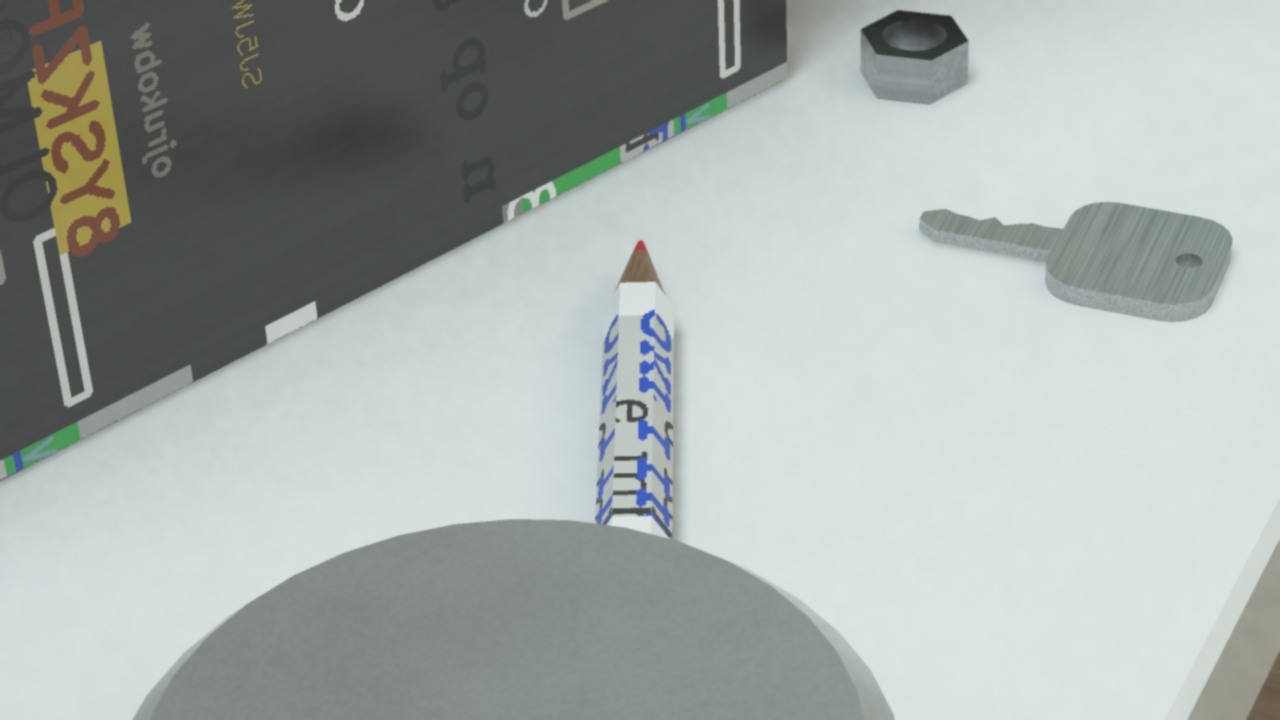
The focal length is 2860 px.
camera to point [824, 609] distance pls
Use a full sentence.
Answer:
The depth of point [824, 609] is 371 mm.
Could you estimate how far the nut at [914, 56] is from the camera? Use a full sentence.
Answer:
The depth of the nut at [914, 56] is 472 mm.
Work out how far the key at [1109, 256] is from the camera's viewpoint. Use a full sentence.
Answer:
The distance between the lens and the key at [1109, 256] is 431 mm.
Has point [15, 103] got more than 570 mm of space between it and the camera? True or false?
Answer:
False.
how much deeper in the frame is point [548, 166] than point [1178, 563]
Use a full sentence.
Answer:
From the viewpoint, point [548, 166] is farther than point [1178, 563] by approximately 76 mm.
Please estimate how far the nut at [914, 56] lies from the key at [1109, 256]. Reply in plain English.
Answer:
Straight-line distance, the nut at [914, 56] to the key at [1109, 256]: 60 mm.
Estimate how far from the lens point [803, 383] is. Use a full sentence.
Answer:
Looking through the camera, point [803, 383] is about 412 mm away.
Please report the distance between the lens and point [253, 175]. Use a full sentence.
Answer:
Point [253, 175] appears at a camera distance of 409 mm.
